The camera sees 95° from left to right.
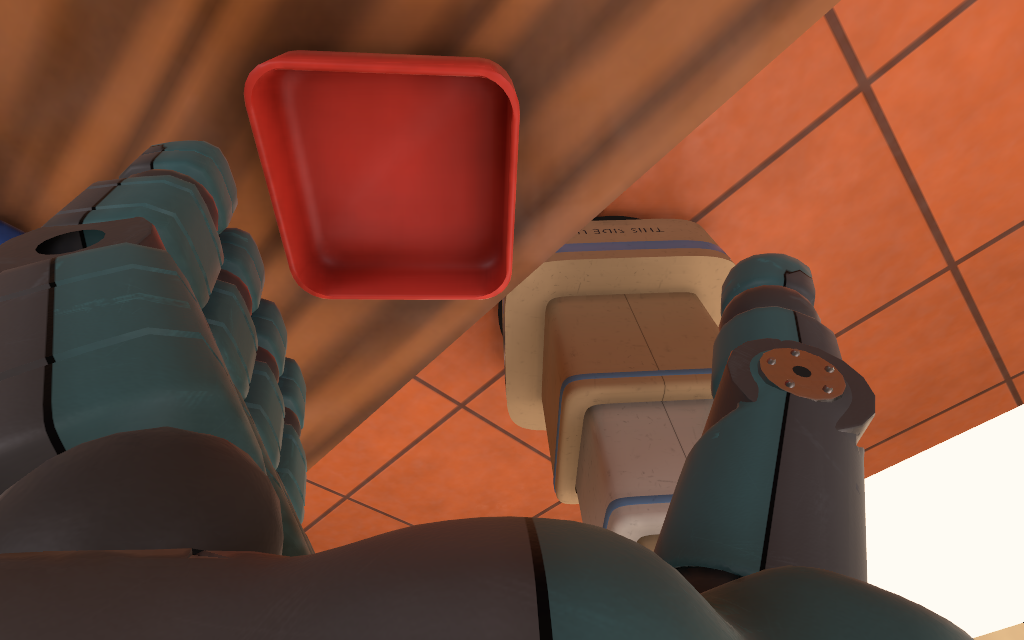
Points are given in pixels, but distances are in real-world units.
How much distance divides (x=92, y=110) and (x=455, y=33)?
0.496 ft

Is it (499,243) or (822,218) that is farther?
(822,218)

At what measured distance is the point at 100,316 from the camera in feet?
0.204

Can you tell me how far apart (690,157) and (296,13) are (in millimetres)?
1004

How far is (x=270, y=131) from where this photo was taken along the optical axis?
0.182m

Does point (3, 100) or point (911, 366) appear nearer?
point (3, 100)

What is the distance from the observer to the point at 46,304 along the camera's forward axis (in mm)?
64

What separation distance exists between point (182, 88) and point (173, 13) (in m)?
0.026

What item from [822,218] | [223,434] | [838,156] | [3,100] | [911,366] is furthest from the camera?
[911,366]

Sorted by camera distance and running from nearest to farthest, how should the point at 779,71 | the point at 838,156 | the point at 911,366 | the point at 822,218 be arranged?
the point at 779,71 < the point at 838,156 < the point at 822,218 < the point at 911,366

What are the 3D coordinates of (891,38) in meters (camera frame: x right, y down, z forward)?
(0.733, -0.544, 0.918)

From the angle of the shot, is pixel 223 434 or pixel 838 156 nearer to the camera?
pixel 223 434

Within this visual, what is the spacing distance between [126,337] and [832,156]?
130.0 cm

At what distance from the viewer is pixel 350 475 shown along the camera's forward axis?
161.7 centimetres

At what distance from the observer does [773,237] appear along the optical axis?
116.4 cm

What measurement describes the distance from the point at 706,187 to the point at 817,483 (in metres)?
1.111

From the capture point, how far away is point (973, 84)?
0.978 m

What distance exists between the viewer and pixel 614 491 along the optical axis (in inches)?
26.17

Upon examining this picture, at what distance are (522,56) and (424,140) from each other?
53mm

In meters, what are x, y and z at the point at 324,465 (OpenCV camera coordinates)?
(-0.623, 0.483, 1.578)

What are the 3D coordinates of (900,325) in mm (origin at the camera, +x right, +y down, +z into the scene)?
(1113, 16, 1360)

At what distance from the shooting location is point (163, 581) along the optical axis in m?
0.036

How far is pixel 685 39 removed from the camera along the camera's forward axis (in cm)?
19.1
